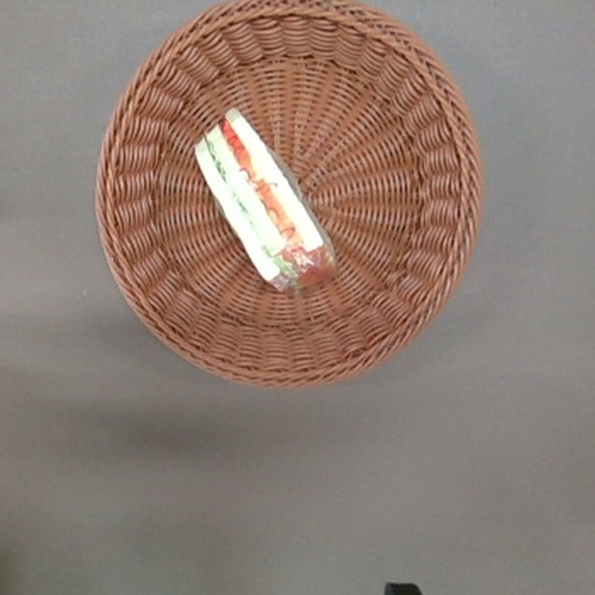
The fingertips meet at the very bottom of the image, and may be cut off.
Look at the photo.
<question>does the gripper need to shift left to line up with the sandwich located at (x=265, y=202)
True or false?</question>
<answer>false</answer>
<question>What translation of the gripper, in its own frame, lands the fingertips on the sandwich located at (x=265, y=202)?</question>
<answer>right by 29 mm, then up by 126 mm, then forward by 322 mm</answer>
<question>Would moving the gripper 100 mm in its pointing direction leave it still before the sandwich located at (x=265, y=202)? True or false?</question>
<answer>true</answer>
